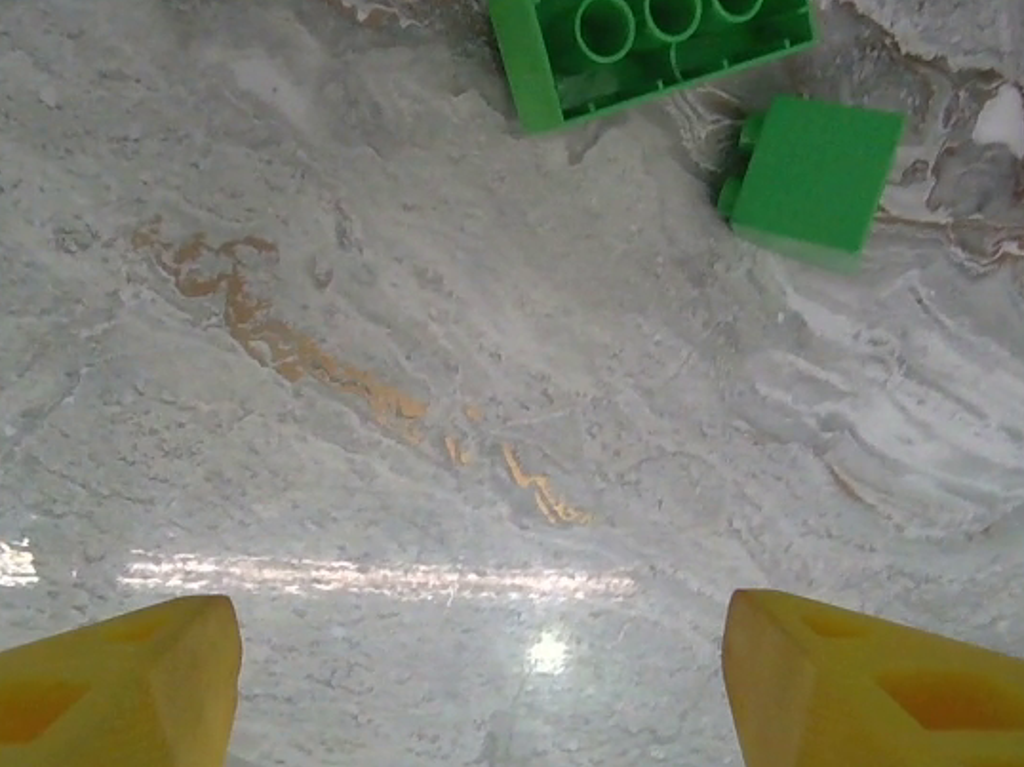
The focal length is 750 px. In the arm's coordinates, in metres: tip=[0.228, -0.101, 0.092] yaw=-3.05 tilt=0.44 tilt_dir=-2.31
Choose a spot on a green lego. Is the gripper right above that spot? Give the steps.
Green lego: pixel (608, 23)
Spot straight below the gripper: (362, 456)
Offset right in the picture ≈ 0.049 m
Offset up in the picture ≈ 0.092 m
Picture right, in the arm's axes = (cos(yaw), sin(yaw)) = (cos(-3.05), sin(-3.05)) = (-0.996, -0.091)
Picture up, in the arm's axes = (-sin(yaw), cos(yaw)) = (0.091, -0.996)
Move = offset right × picture right + offset up × picture up = 0.049 × (-0.996, -0.091) + 0.092 × (0.091, -0.996) = (-0.040, -0.096) m
Goal = tip + move = (0.228, -0.101) + (-0.040, -0.096) = (0.188, -0.197) m
Length of the move = √((-0.040)² + (-0.096)²) = 0.104 m
Lined up (within 0.02 m)? 0.104 ≥ 0.02, so no
